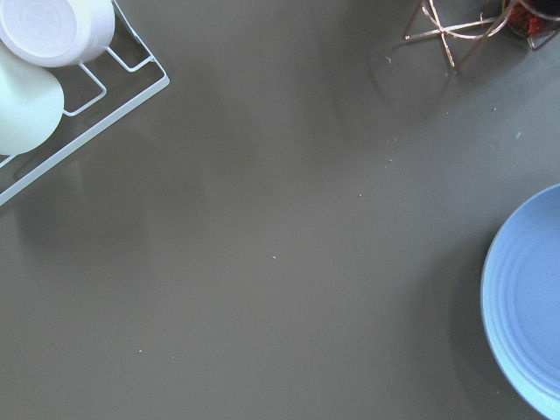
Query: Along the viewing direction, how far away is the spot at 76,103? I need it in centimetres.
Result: The spot at 76,103 sits about 40.6 cm away.
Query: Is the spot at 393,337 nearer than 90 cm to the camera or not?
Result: Yes
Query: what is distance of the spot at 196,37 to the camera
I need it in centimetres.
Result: I'd say 41.9 cm.
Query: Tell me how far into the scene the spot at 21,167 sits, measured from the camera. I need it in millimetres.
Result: Maybe 398 mm.
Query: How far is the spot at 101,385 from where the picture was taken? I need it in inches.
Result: The spot at 101,385 sits about 14.5 in away.
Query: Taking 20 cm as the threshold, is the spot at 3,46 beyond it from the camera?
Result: Yes
